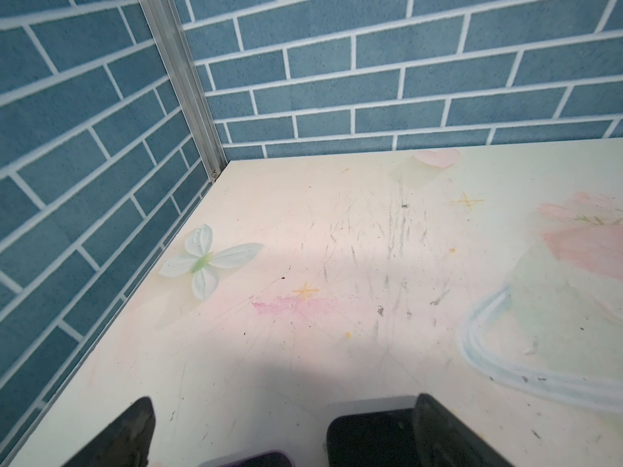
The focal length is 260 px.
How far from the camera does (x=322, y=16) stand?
0.357 metres

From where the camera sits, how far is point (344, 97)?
1.348 ft

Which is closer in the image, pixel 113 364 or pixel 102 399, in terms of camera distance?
pixel 102 399

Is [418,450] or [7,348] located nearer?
[418,450]

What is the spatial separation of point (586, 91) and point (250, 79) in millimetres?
426

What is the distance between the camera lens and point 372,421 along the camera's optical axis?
155 millimetres

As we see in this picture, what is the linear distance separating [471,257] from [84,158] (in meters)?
0.400

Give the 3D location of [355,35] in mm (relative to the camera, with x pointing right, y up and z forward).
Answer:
(52, 233, 365)

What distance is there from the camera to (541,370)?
0.580 feet

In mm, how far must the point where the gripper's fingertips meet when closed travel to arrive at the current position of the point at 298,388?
99

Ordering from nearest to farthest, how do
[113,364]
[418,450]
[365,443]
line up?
[418,450] → [365,443] → [113,364]

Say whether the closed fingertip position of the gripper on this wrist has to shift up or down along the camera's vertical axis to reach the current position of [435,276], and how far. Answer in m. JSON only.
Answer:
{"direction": "up", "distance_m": 0.022}

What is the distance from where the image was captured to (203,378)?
188mm

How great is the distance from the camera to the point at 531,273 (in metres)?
0.231

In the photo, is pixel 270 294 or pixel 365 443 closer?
pixel 365 443

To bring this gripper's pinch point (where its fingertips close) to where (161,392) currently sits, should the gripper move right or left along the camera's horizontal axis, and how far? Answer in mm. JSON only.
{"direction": "left", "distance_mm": 104}

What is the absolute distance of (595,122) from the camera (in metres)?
0.384

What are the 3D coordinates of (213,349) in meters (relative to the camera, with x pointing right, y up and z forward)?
(-0.082, -0.091, 0.205)

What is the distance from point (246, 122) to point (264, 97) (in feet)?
0.173

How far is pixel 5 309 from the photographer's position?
0.195m

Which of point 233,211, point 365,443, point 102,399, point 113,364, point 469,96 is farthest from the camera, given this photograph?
point 469,96

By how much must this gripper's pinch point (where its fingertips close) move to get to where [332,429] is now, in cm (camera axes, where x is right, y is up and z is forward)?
(2.4, -5.3, 6.4)

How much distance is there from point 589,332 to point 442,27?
0.326 m

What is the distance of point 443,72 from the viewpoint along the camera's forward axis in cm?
37.5

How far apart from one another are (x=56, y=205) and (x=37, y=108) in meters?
0.084

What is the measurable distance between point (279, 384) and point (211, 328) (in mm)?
81

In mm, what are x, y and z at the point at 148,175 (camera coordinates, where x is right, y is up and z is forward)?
(-232, 75, 354)
